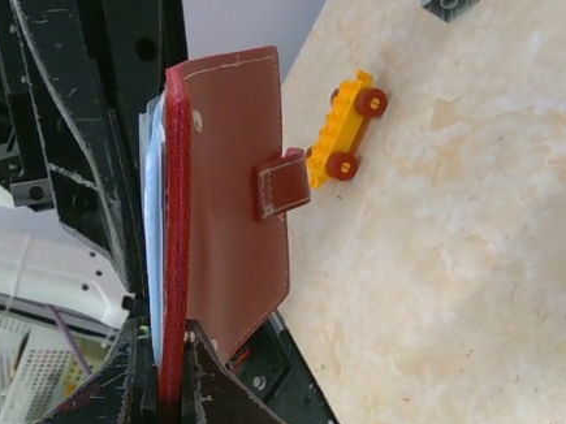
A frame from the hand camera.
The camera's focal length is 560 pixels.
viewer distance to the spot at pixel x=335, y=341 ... 50.1 cm
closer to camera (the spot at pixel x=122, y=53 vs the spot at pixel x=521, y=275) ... The spot at pixel x=122, y=53
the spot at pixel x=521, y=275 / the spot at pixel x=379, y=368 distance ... 12.9 cm
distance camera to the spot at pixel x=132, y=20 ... 18.4 cm
